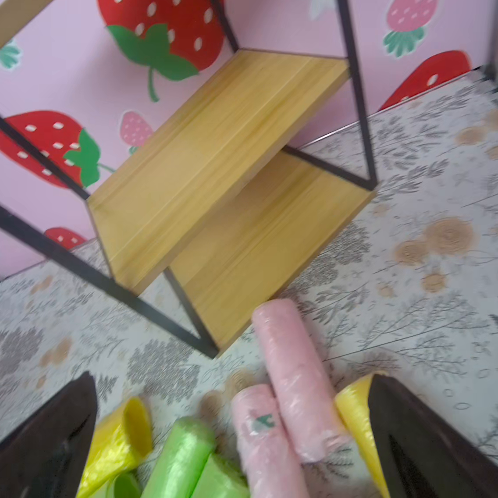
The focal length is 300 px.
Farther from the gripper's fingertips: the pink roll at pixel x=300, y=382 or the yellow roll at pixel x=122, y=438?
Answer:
the yellow roll
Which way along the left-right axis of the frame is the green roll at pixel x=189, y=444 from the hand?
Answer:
left
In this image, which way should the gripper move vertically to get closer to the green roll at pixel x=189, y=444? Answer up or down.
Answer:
down
